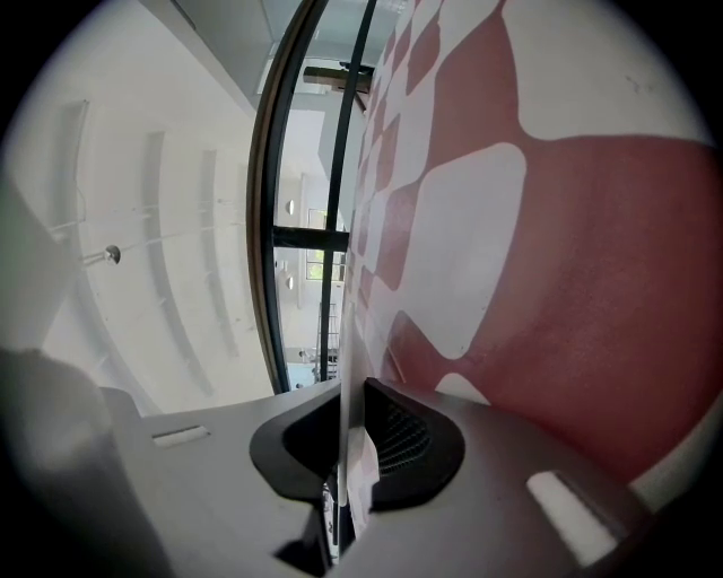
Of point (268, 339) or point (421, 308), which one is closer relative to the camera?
point (421, 308)

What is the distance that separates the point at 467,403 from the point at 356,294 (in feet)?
0.762

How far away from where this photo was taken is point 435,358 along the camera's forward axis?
7.9 cm

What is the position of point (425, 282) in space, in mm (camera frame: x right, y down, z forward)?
(35, -6, 92)

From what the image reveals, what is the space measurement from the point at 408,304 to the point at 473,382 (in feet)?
0.211

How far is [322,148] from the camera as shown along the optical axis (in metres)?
1.428

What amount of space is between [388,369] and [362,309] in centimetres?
11.4

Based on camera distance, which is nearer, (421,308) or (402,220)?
(421,308)

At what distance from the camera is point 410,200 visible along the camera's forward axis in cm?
11.0

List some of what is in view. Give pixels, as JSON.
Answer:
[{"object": "plate", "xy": [350, 390]}, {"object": "cloth", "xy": [542, 227]}]

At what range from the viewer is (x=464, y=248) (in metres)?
0.064

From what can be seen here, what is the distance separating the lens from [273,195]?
0.389 metres

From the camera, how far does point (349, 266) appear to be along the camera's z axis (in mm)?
369

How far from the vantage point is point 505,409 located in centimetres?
4.5

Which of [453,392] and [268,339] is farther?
[268,339]

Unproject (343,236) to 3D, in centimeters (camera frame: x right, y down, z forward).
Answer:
(-5.1, -16.1, 47.0)

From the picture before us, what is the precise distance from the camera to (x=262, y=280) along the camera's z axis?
46.3 cm

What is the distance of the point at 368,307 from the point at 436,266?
131mm
